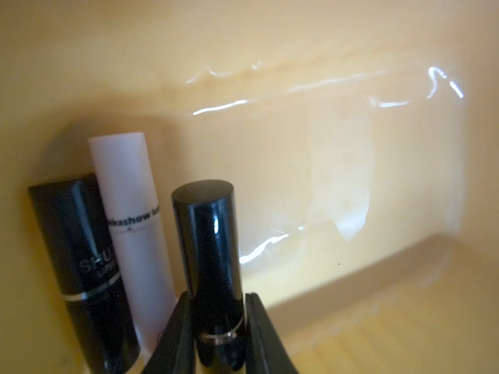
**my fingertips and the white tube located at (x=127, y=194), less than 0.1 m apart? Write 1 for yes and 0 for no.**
1

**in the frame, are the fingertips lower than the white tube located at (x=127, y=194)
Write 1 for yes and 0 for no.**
1

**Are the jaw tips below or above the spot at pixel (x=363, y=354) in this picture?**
above

